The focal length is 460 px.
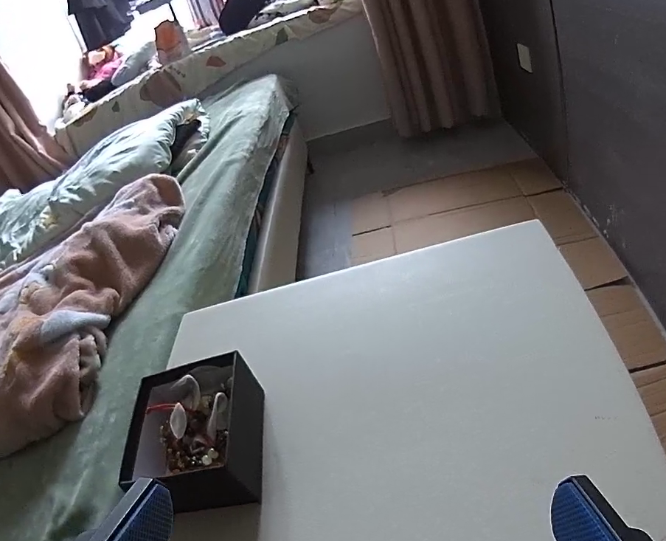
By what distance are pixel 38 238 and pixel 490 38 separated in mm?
1661

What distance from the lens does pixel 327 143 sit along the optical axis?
191.8 centimetres

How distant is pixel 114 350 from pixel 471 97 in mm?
1617

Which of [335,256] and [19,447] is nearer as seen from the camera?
[19,447]

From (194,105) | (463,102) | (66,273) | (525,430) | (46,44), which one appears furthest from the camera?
(46,44)

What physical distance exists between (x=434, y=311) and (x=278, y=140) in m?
1.104

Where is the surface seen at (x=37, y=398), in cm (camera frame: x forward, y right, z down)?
(44.2, -35.4, 13.3)

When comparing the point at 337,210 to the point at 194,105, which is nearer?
the point at 194,105

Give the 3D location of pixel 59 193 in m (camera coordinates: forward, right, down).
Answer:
(1.014, -0.702, -0.226)

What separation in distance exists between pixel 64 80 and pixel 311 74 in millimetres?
1479

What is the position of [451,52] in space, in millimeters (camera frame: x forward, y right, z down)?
(1572, 434, -859)

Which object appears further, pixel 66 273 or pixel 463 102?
pixel 463 102

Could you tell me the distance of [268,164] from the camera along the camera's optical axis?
118.4cm

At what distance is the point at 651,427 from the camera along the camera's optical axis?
0.801ft

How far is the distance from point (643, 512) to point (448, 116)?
1.687 m

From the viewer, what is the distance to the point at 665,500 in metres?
0.202

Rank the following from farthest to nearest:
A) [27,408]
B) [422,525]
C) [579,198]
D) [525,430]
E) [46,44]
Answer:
1. [46,44]
2. [579,198]
3. [27,408]
4. [525,430]
5. [422,525]

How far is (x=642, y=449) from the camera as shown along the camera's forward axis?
0.774ft

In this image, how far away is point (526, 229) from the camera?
459mm

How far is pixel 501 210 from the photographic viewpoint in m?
1.264

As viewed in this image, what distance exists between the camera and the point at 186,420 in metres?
0.360

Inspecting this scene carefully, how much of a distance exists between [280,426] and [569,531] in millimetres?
312

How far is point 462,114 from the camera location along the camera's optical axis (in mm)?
1732
